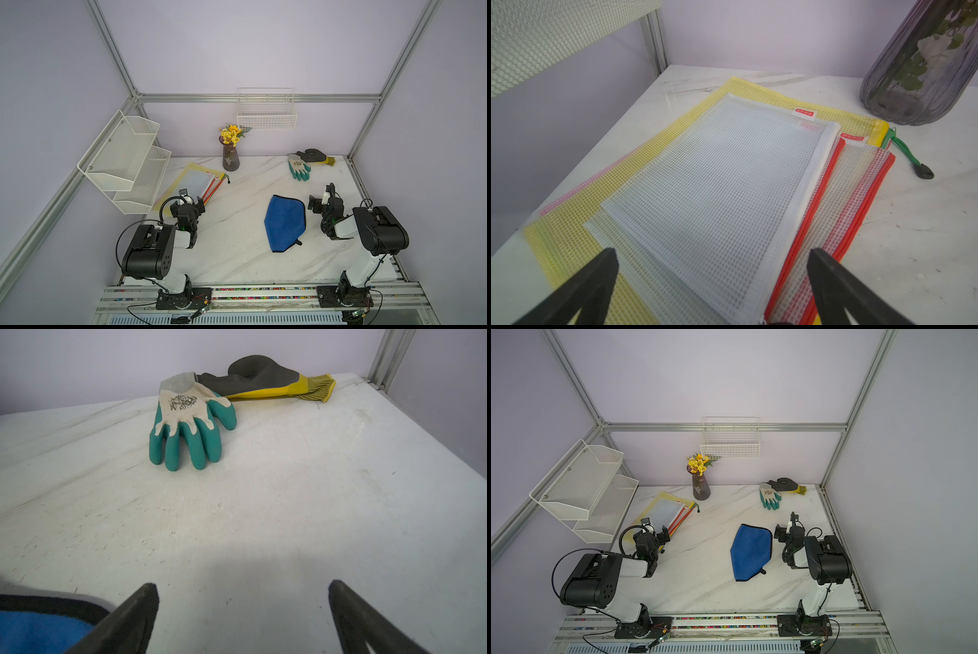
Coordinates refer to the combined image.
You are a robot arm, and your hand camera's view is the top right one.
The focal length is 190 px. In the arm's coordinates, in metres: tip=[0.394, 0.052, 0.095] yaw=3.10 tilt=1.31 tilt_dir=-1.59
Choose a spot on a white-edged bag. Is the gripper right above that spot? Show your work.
White-edged bag: pixel (712, 188)
Going straight down, the gripper lands at: (724, 300)
Gap right in the picture ≈ -0.010 m
Gap up in the picture ≈ 0.094 m
Picture right, in the arm's axes = (cos(yaw), sin(yaw)) = (cos(3.10), sin(3.10)) = (-0.999, 0.042)
Picture up, in the arm's axes = (-sin(yaw), cos(yaw)) = (-0.042, -0.999)
Move = gap right × picture right + gap up × picture up = -0.010 × (-0.999, 0.042) + 0.094 × (-0.042, -0.999) = (0.006, -0.094) m
New position = tip + move = (0.394, 0.052) + (0.006, -0.094) = (0.400, -0.042) m
Distance to move = √(0.006² + (-0.094)²) = 0.094 m
Lined up (within 0.02 m)? 0.094 ≥ 0.02, so no
